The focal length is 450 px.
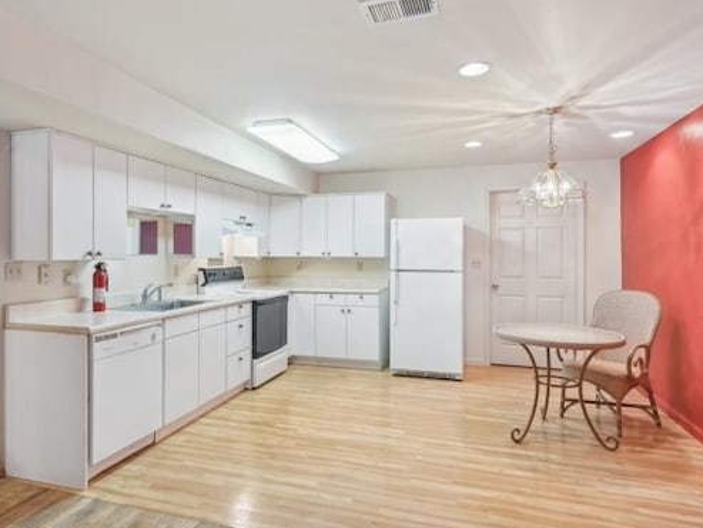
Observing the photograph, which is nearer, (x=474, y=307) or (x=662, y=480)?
(x=662, y=480)

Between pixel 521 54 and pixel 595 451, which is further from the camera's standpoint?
pixel 595 451

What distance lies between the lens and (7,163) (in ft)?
8.67

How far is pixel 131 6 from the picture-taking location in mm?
1877

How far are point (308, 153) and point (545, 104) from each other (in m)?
2.06

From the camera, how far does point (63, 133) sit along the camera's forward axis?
269 cm

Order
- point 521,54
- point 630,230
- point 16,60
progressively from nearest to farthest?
point 16,60 → point 521,54 → point 630,230

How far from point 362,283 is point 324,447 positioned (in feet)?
9.15

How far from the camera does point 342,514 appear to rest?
232cm

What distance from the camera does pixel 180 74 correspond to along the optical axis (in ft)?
8.50

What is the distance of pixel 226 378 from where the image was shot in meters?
3.91

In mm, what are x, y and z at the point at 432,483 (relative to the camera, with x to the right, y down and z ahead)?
(466, 1265, 2661)

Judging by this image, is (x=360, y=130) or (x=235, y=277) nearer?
(x=360, y=130)

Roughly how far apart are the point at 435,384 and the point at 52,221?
12.0ft

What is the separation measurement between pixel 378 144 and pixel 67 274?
9.32 feet

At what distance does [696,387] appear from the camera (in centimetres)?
341

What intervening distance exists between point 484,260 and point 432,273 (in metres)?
0.91

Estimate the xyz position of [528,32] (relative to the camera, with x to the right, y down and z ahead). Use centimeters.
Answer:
(84, -110, 219)

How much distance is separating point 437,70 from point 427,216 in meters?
3.07

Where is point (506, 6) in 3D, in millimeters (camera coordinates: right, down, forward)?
(663, -1104, 1965)

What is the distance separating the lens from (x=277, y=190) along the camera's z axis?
17.3 ft

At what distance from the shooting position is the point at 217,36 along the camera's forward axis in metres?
2.16

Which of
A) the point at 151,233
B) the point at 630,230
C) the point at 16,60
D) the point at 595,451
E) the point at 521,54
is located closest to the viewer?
the point at 16,60
